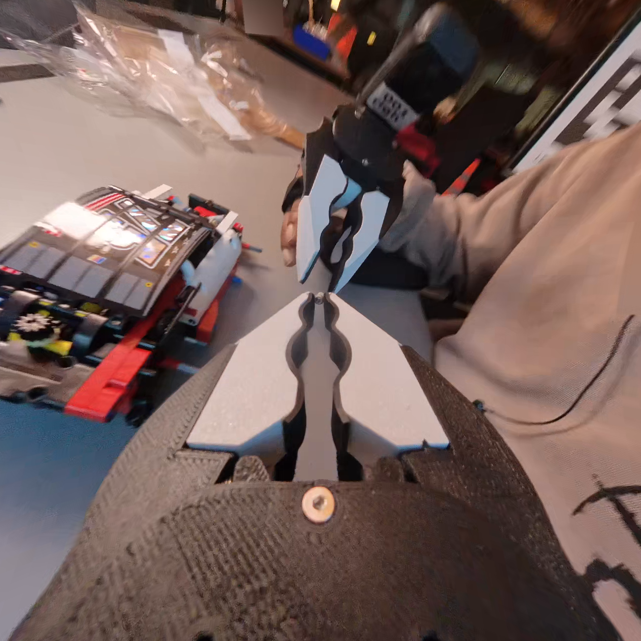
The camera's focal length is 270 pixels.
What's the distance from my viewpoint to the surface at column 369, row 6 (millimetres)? 2194 millimetres
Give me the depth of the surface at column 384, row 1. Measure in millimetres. 4202 millimetres
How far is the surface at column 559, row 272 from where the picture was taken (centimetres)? 23.8 centimetres
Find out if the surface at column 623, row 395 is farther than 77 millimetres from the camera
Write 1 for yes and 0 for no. 1
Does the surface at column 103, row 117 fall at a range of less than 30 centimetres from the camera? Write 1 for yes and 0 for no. 0
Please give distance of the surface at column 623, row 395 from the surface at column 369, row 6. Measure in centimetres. 330.8 centimetres
